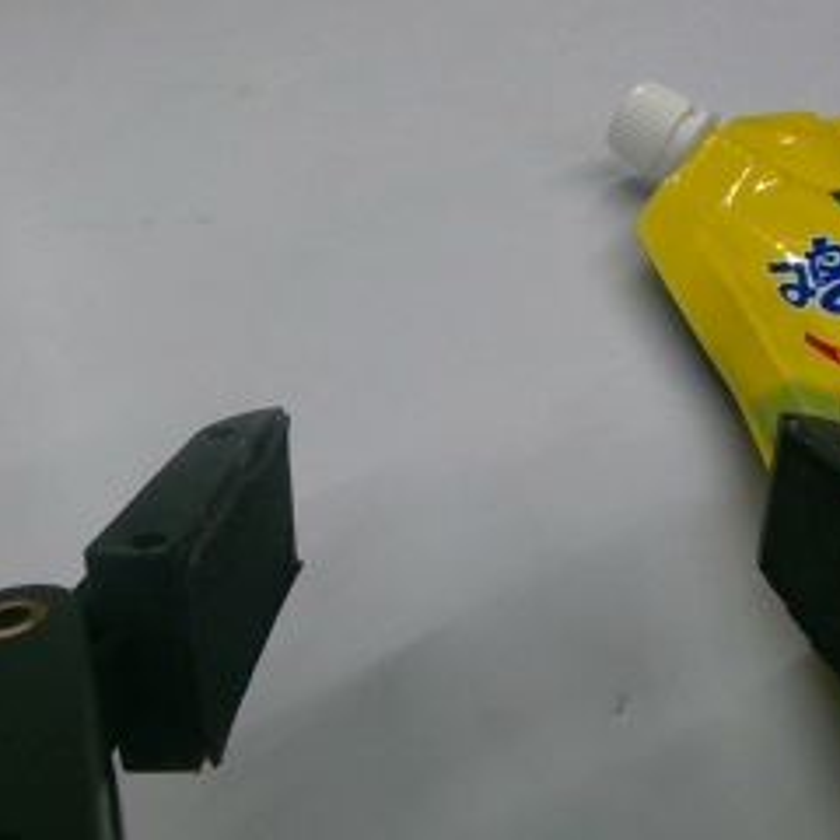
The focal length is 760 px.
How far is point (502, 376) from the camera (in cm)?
15.9
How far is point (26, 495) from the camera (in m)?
0.139
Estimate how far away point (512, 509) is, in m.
0.137
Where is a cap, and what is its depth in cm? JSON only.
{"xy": [659, 127], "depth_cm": 18.6}
